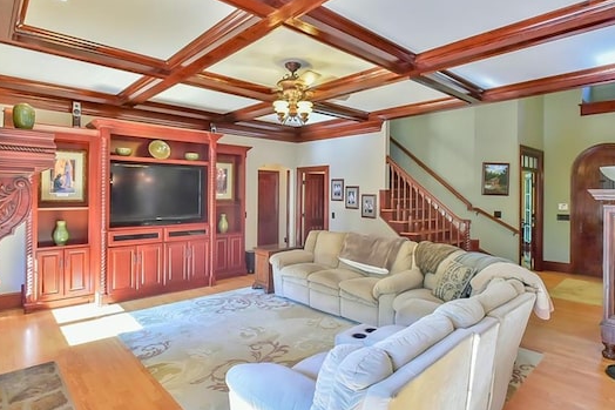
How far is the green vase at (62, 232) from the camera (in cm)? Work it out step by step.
Opposite edges: (61, 219), (60, 245)
Real span ≈ 34.0 cm
Span in pixels = √((61 − 60)² + (245 − 219)²) = 26 px
Focal length ≈ 370 px
Depth = focal length × real span / span in pixels = 370 × 34.0 / 26 = 483.8 cm
